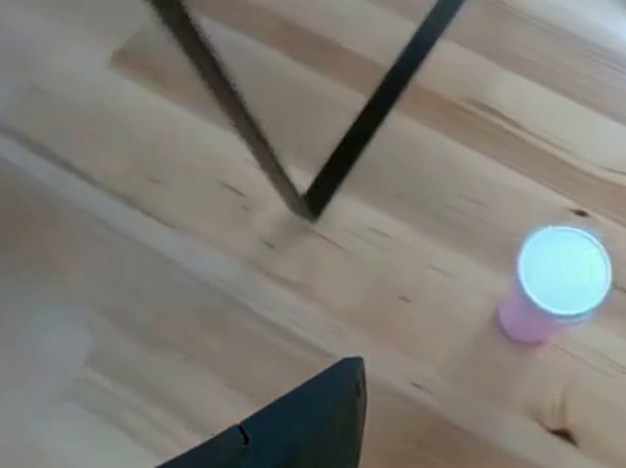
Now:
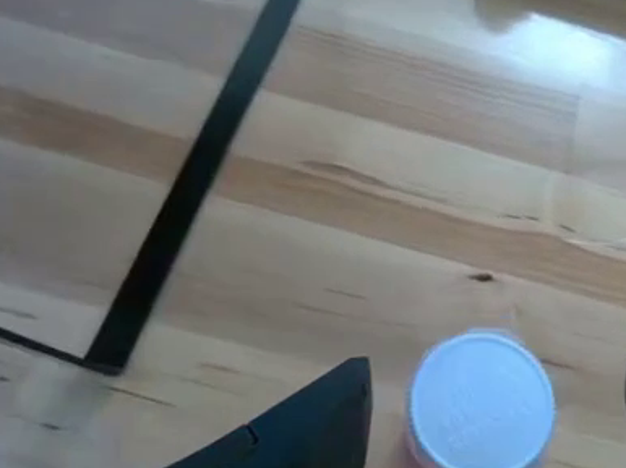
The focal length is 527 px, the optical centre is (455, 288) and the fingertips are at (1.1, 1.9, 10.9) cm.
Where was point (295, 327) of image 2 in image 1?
[436, 217]
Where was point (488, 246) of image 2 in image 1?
[589, 190]
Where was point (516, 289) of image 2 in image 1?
[603, 226]
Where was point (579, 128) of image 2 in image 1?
out of view
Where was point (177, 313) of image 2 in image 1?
[359, 189]
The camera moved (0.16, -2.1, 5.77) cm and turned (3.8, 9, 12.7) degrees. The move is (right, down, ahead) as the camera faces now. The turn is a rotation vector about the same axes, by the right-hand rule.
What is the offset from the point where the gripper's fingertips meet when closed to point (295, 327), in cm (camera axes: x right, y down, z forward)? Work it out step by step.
Same point in image 1: (436, 217)
Lens distortion: small
With the camera's turn undone = (436, 217) rotated by (-3.8, -9, -12.7) degrees = (341, 266)
Disparity in y = 266 - 327 = -61 px
Pixels from centre = 266 - 288 = -22 px
Depth = (focal length * move down - pixels from centre * move ahead) / disparity = (527 * (-2.1) - (-22) * 5.77) / (-61) = (-1106.7 - (-126.94)) / (-61) = -979.76 / (-61) = 16.1 cm
Right of the camera = (x - centre x) * depth / focal length = (295 - 455) * 16.1 / 527 = -4.9 cm
Down from the camera = (y - centre y) * depth / focal length = (327 - 288) * 16.1 / 527 = 1.2 cm
From the fingertips = (right, down, depth) - fingertips = (-4.9, 1.2, 16.1) - (1.1, 1.9, 10.9) = (-6.0, -0.7, 5.2) cm
Would the fingertips close on that exact spot? no
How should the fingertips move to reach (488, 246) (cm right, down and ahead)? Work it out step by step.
Same point in image 1: (589, 190)
Lens distortion: small
With the camera's turn undone = (589, 190) rotated by (-3.8, -9, -12.7) degrees = (483, 210)
Disparity in y = 210 - 246 = -36 px
Pixels from centre = 210 - 288 = -78 px
Depth = (focal length * move down - pixels from centre * move ahead) / disparity = (527 * (-2.1) - (-78) * 5.77) / (-36) = (-1106.7 - (-450.06)) / (-36) = -656.64 / (-36) = 18.2 cm
Right of the camera = (x - centre x) * depth / focal length = (488 - 455) * 18.2 / 527 = 1.1 cm
Down from the camera = (y - centre y) * depth / focal length = (246 - 288) * 18.2 / 527 = -1.5 cm
From the fingertips = (right, down, depth) - fingertips = (1.1, -1.5, 18.2) - (1.1, 1.9, 10.9) = (0.0, -3.4, 7.3) cm
Would the fingertips close on that exact spot? no
